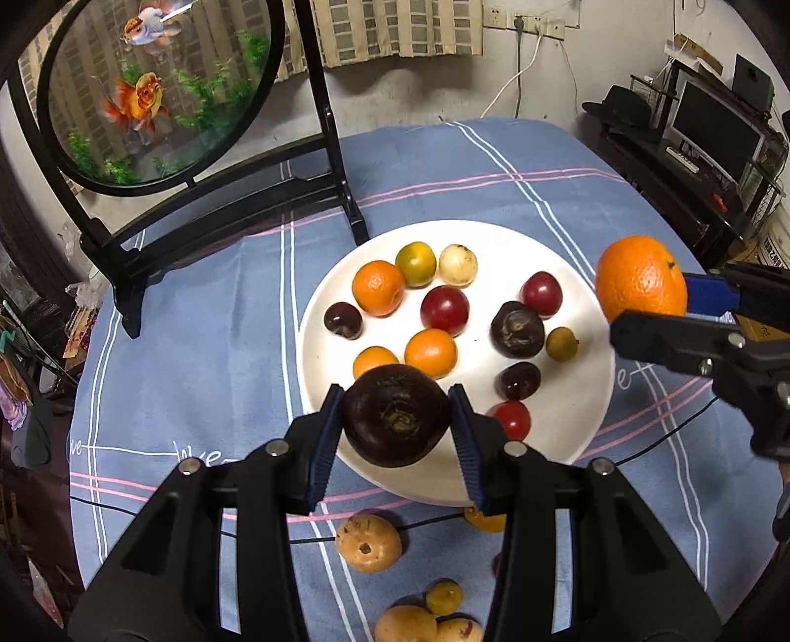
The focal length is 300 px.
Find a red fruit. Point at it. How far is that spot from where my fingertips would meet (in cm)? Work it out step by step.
Where the fingertips would meet: pixel (393, 392), depth ≈ 13.1 cm
Red fruit: pixel (445, 306), depth ≈ 22.9 cm
Ahead = object depth − fingertip depth = 22.9 − 13.1 = 9.8 cm
Right of the fingertips ≈ 3.9 cm
Down from the fingertips ≈ -4.0 cm
Distance = √(ahead² + right² + down²) = √(9.8² + 3.9² + (-4.0)²) = 11.3 cm
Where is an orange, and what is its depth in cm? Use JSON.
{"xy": [640, 277], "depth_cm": 7.8}
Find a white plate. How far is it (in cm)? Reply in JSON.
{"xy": [569, 404], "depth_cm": 20.0}
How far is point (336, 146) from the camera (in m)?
0.295
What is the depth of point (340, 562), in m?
0.166
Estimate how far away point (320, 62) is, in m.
0.218
